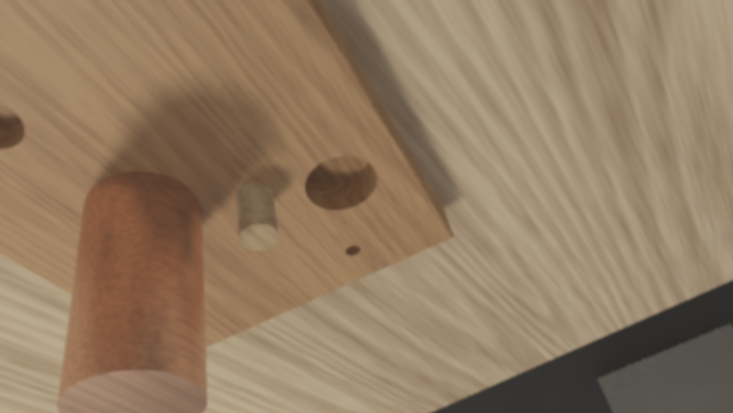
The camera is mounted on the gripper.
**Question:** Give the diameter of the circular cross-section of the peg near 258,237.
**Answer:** roughly 1.1 cm

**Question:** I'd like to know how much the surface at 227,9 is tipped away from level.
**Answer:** roughly 0 deg

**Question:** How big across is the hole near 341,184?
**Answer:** roughly 2.2 cm

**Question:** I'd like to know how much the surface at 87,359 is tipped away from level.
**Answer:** roughly 90 deg

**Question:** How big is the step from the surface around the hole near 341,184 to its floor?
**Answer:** roughly 1.2 cm

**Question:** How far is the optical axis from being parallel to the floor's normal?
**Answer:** roughly 47 deg

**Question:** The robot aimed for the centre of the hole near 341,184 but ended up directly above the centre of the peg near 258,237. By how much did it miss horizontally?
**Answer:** roughly 2.6 cm

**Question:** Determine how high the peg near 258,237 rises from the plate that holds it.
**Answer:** roughly 1.6 cm

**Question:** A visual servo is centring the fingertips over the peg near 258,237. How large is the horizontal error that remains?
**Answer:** roughly 1.9 cm

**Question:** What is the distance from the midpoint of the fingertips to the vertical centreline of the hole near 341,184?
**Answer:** roughly 3.2 cm

